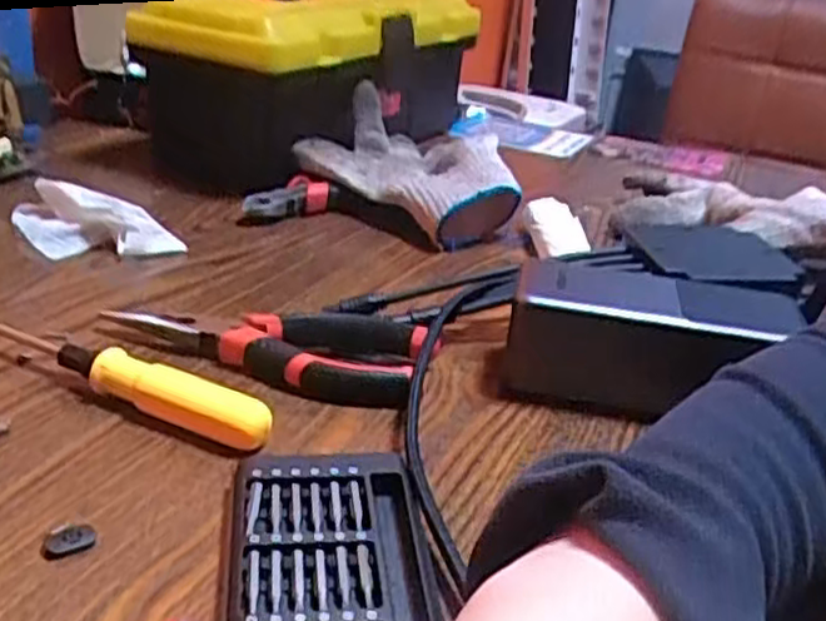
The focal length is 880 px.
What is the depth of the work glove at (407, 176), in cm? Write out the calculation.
Opposite edges: (305, 139), (482, 240)
Real span ≈ 14.8 cm
Apparent span = √((482 − 305)² + (240 − 139)²) = 204 px
Distance from the camera = focal length × real span ÷ apparent span = 880 × 14.8 ÷ 204 = 63.8 cm
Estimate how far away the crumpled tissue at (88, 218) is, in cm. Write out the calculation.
Opposite edges: (23, 204), (179, 253)
Real span ≈ 10.0 cm
Apparent span = √((179 − 23)² + (253 − 204)²) = 164 px
Distance from the camera = focal length × real span ÷ apparent span = 880 × 10.0 ÷ 164 = 53.7 cm
